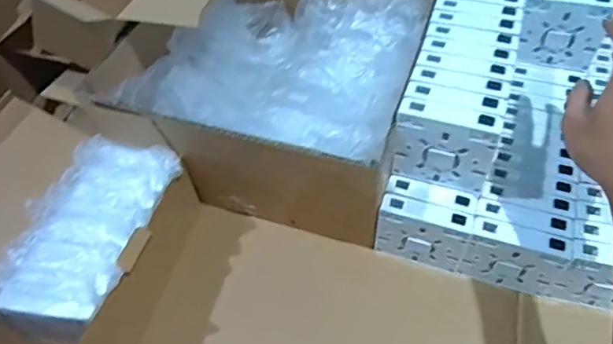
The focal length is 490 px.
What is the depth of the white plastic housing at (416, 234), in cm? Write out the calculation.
Opposite edges: (377, 220), (468, 248)
Actual span ≈ 9.4 cm
Span in pixels = √((468 − 377)² + (248 − 220)²) = 95 px
Distance from the camera = focal length × actual span ÷ span in pixels = 490 × 9.4 ÷ 95 = 48.5 cm
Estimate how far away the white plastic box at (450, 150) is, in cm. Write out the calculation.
Opposite edges: (391, 133), (494, 157)
Actual span ≈ 9.6 cm
Span in pixels = √((494 − 391)² + (157 − 133)²) = 106 px
Distance from the camera = focal length × actual span ÷ span in pixels = 490 × 9.6 ÷ 106 = 44.4 cm
